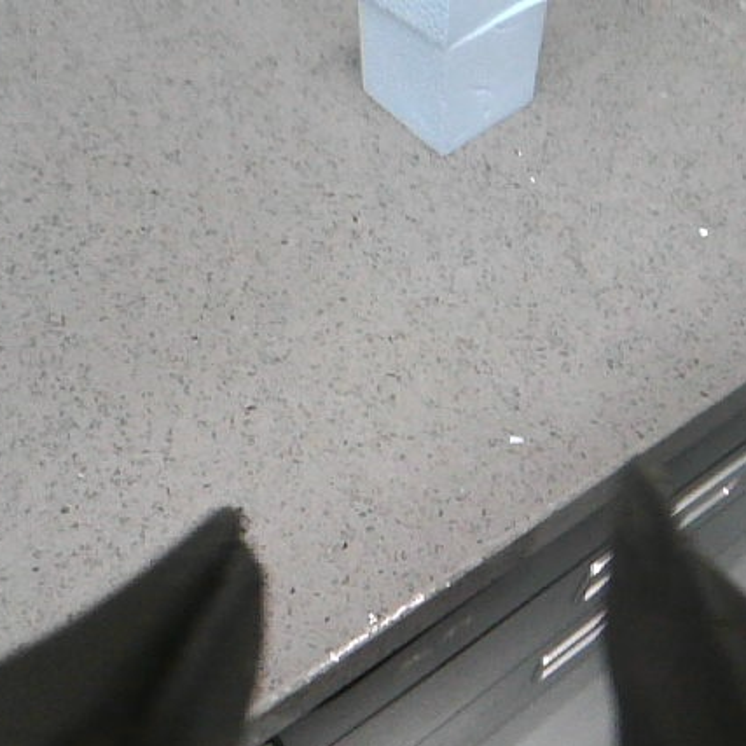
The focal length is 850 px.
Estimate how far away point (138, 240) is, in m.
0.368
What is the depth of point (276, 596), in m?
0.292
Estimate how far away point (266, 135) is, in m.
0.404
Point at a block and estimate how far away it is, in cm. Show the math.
Position in the image: (451, 91)
Edge pixels: (364, 76), (535, 76)
Apparent size = 535 - 364 = 171 px
Physical size ≈ 8.1 cm
Distance from the camera = focal length · physical size / apparent size = 850 · 8.1 / 171 = 40.3 cm
